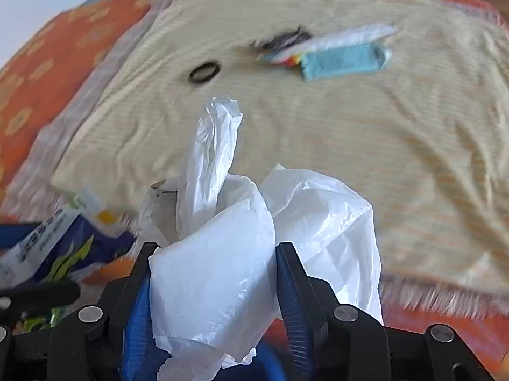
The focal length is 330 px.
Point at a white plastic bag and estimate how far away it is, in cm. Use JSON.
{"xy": [211, 280], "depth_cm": 10.2}
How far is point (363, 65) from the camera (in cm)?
34.1
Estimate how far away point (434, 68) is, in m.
0.32
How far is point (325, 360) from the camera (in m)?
0.06
